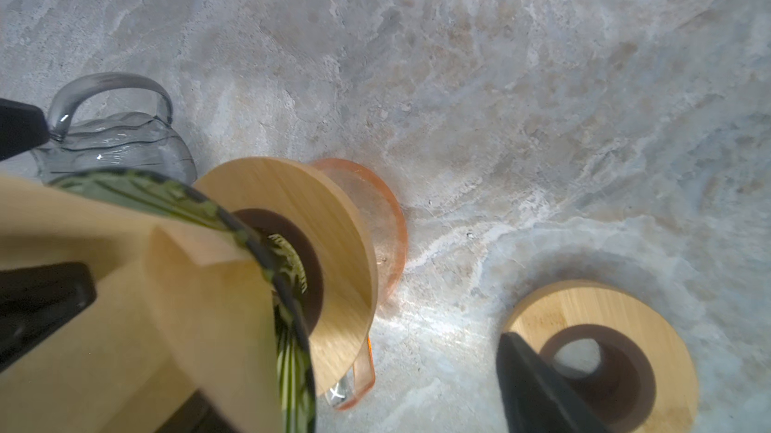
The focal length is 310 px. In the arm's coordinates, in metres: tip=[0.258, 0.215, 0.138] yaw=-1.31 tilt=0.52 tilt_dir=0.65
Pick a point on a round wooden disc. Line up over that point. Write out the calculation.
Round wooden disc: pixel (576, 309)
Spot straight below the gripper: (420, 251)
Offset right in the picture: about 0.089 m
Offset up in the picture: about -0.022 m
Picture right, in the arm's axes = (cos(yaw), sin(yaw)) = (cos(-1.31), sin(-1.31)) = (0.258, -0.966)
Picture up, in the arm's axes = (-sin(yaw), cos(yaw)) = (0.966, 0.258)
Move = offset right * picture right + offset up * picture up = 0.089 * (0.258, -0.966) + (-0.022) * (0.966, 0.258) = (0.002, -0.092) m
New position = tip + move = (0.258, 0.215) + (0.002, -0.092) = (0.260, 0.123) m
Distance to move = sqrt(0.002^2 + (-0.092)^2) = 0.092 m
Lined up before the move (within 0.02 m)? 0.092 >= 0.02, so no
